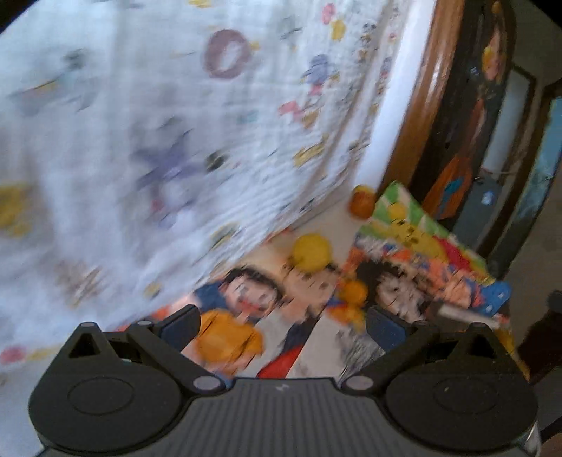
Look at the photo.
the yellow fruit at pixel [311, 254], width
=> 2.3 inches.
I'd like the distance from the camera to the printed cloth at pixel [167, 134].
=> 5.2 inches.
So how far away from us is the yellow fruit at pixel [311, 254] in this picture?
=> 13.9 inches.
